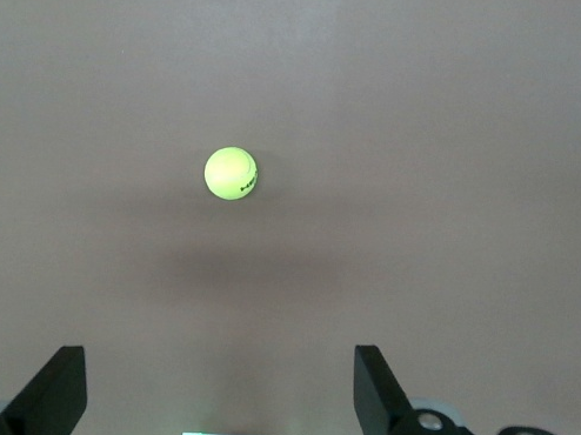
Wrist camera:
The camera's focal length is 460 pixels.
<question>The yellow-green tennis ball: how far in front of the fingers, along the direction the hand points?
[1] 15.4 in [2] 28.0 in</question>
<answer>1</answer>
